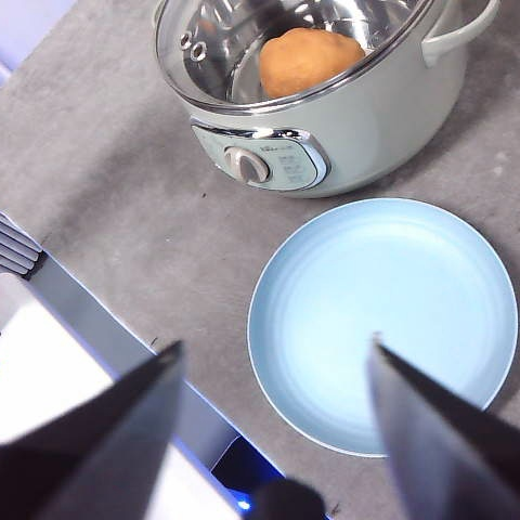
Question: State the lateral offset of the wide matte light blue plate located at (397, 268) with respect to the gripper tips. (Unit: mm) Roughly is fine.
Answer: right: 97 mm

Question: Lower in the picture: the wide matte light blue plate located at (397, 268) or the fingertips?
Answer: the fingertips

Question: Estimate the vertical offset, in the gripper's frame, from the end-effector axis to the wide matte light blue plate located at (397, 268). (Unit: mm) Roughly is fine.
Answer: down: 77 mm

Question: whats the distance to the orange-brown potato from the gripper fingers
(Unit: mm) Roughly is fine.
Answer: 317 mm

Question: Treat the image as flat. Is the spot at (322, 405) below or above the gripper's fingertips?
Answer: below

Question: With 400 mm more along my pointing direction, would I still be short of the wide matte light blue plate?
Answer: no

